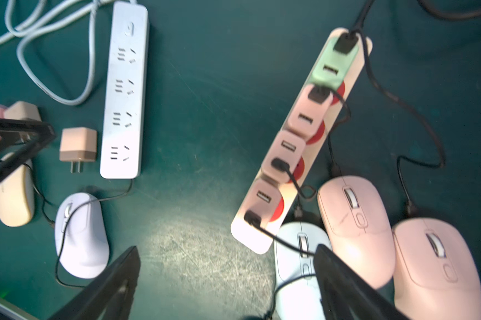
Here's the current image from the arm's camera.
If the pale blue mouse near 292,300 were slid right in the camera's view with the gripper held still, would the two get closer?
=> no
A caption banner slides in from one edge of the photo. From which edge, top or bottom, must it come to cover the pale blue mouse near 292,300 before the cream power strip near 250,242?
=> bottom
